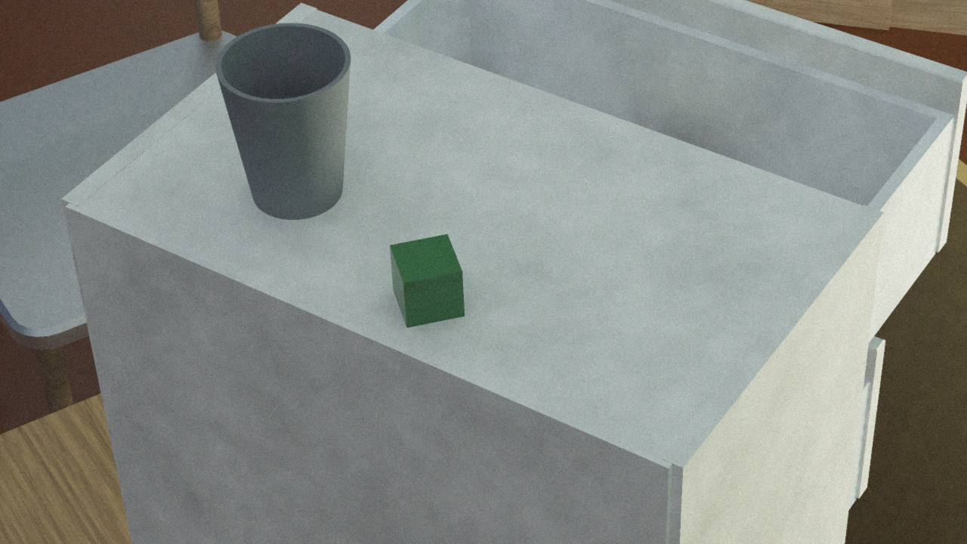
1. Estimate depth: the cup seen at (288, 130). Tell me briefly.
Maybe 1.15 metres.
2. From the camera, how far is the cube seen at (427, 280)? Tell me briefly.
Close to 1.12 metres.
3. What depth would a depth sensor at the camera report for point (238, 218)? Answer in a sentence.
It's 1.21 metres away.
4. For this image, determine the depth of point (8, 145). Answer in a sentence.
The depth is 2.53 metres.
